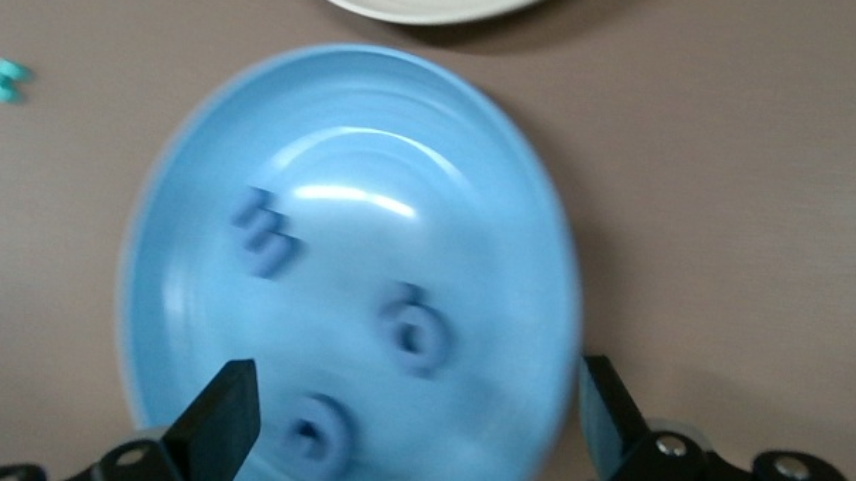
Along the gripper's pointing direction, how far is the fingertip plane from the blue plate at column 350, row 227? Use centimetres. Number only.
7.3
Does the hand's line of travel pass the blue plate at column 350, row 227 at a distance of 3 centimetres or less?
No.
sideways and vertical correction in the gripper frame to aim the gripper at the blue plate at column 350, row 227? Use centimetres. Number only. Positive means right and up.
-3.4, 2.6
